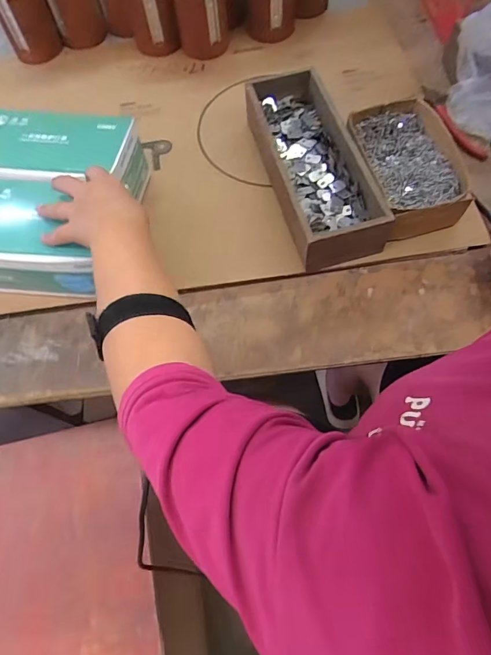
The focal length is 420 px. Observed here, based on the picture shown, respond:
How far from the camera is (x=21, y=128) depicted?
516 millimetres

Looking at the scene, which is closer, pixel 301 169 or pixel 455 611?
pixel 455 611

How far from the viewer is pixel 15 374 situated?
49.2 cm

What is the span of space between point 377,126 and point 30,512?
0.743m

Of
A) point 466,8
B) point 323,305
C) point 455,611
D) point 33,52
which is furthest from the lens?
point 33,52

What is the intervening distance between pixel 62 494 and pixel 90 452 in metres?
0.071

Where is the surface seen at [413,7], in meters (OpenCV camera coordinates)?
(0.303, -0.577, 0.766)

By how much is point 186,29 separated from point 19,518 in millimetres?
789

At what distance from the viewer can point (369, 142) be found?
1.896ft

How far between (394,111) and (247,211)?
0.780 feet

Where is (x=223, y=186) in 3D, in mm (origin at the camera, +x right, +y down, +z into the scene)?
(-30, -192, 580)

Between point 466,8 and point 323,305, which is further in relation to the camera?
point 466,8

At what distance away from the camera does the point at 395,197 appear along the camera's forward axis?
20.52 inches

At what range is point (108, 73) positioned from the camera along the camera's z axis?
0.704m

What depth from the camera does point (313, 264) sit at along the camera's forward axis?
51.2 cm

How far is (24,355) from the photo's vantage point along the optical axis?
0.503 m

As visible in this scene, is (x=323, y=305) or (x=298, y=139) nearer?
(x=323, y=305)

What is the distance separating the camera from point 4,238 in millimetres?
457

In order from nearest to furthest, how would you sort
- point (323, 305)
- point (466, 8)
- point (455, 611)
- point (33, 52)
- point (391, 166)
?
point (455, 611), point (323, 305), point (391, 166), point (466, 8), point (33, 52)

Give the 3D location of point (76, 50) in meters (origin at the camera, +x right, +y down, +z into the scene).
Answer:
(-0.288, -0.471, 0.721)

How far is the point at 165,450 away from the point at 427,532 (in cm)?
13.4

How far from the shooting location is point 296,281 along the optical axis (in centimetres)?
53.1

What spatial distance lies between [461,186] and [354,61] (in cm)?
31.7
